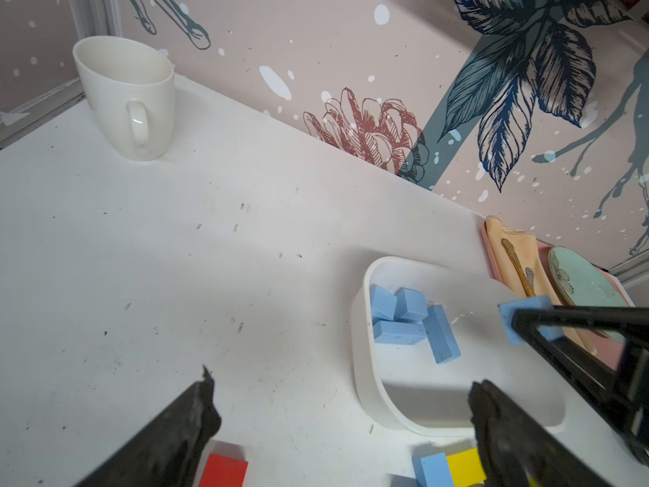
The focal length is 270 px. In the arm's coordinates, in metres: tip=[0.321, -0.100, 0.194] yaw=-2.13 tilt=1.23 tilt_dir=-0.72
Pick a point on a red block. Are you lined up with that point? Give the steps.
Red block: at (224, 470)
Where the gripper would land, going straight down: (249, 451)
Offset right in the picture ~ -0.018 m
Offset up in the picture ~ -0.013 m
Picture right, in the arm's axes = (cos(yaw), sin(yaw)) = (cos(-2.13), sin(-2.13)) = (-0.531, -0.848)
Picture up, in the arm's axes = (-sin(yaw), cos(yaw)) = (0.848, -0.531)
Move = offset right * picture right + offset up * picture up = -0.018 * (-0.531, -0.848) + (-0.013) * (0.848, -0.531) = (-0.001, 0.022) m
Goal = tip + move = (0.321, -0.100) + (-0.001, 0.022) = (0.320, -0.078) m
Distance to move = sqrt((-0.001)**2 + 0.022**2) = 0.022 m
Lined up (within 0.02 m)? 0.022 >= 0.02, so no
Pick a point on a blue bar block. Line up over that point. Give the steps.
Blue bar block: at (445, 349)
Where the gripper would land, going straight down: (249, 451)
Offset right in the picture ~ 0.204 m
Offset up in the picture ~ 0.096 m
Picture right, in the arm's axes = (cos(yaw), sin(yaw)) = (cos(-2.13), sin(-2.13)) = (-0.531, -0.848)
Picture up, in the arm's axes = (-sin(yaw), cos(yaw)) = (0.848, -0.531)
Move = offset right * picture right + offset up * picture up = 0.204 * (-0.531, -0.848) + 0.096 * (0.848, -0.531) = (-0.027, -0.224) m
Goal = tip + move = (0.321, -0.100) + (-0.027, -0.224) = (0.294, -0.324) m
Distance to move = sqrt((-0.027)**2 + (-0.224)**2) = 0.226 m
Already lined up (within 0.02 m)? 0.226 >= 0.02, so no
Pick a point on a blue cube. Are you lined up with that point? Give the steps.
Blue cube: at (383, 300)
Where the gripper would land, going straight down: (249, 451)
Offset right in the picture ~ 0.120 m
Offset up in the picture ~ 0.135 m
Picture right, in the arm's axes = (cos(yaw), sin(yaw)) = (cos(-2.13), sin(-2.13)) = (-0.531, -0.848)
Picture up, in the arm's axes = (-sin(yaw), cos(yaw)) = (0.848, -0.531)
Move = offset right * picture right + offset up * picture up = 0.120 * (-0.531, -0.848) + 0.135 * (0.848, -0.531) = (0.051, -0.173) m
Goal = tip + move = (0.321, -0.100) + (0.051, -0.173) = (0.372, -0.273) m
Distance to move = sqrt(0.051**2 + (-0.173)**2) = 0.180 m
Lined up (within 0.02 m)? 0.180 >= 0.02, so no
